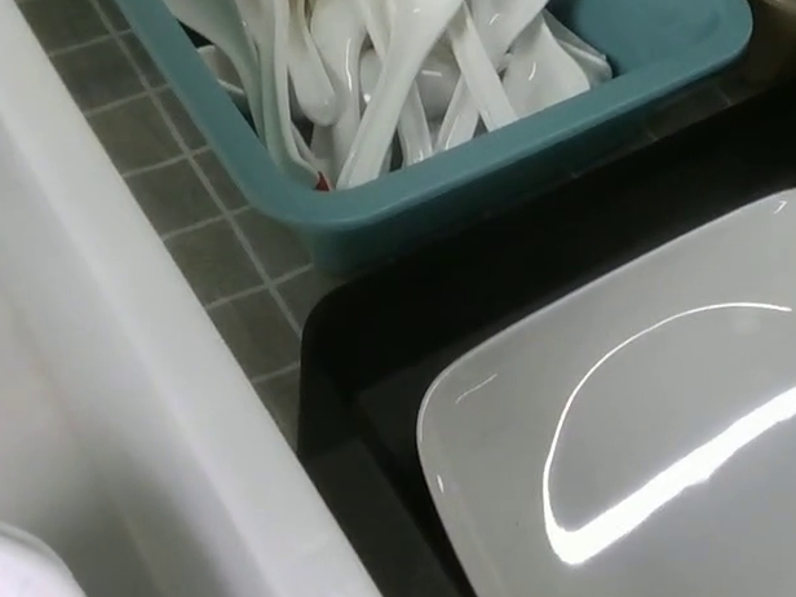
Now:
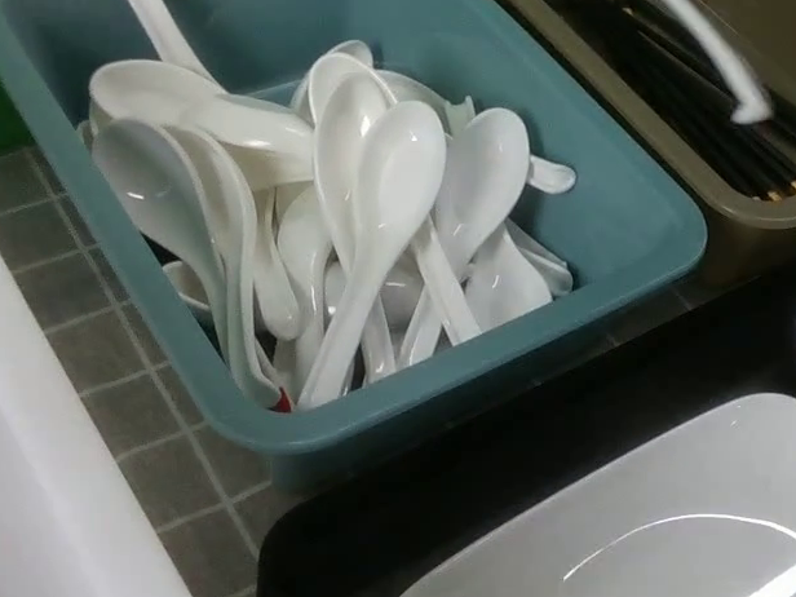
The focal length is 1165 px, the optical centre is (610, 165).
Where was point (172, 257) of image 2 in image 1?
[205, 41]
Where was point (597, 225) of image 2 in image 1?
[637, 16]
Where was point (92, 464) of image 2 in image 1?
[132, 232]
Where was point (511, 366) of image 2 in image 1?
[549, 154]
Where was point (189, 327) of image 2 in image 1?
[227, 111]
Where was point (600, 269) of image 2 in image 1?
[639, 60]
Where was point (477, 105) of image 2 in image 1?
out of view
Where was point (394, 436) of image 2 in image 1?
[433, 220]
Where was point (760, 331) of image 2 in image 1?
out of view
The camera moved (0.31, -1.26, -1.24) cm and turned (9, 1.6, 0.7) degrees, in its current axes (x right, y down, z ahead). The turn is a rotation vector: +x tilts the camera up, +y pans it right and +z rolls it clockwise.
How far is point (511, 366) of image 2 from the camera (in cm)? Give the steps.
Same point in image 1: (549, 154)
Lens distortion: small
Corrected for the turn = (549, 154) rotated by (-9, -1.6, -0.7) degrees = (516, 339)
Parallax in y = 339 − 366 = -27 px
Pixels from centre = 339 − 165 = 174 px
Depth = (focal length × move down − pixels from centre × move ahead) / parallax = (1165 × (-1.26) − 174 × (-1.24)) / (-27) = (-1467.9 − (-215.76)) / (-27) = -1252.14 / (-27) = 46.4 cm
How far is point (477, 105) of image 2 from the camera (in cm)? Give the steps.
Same point in image 1: out of view, so can't triangulate
Depth ≈ 61.3 cm
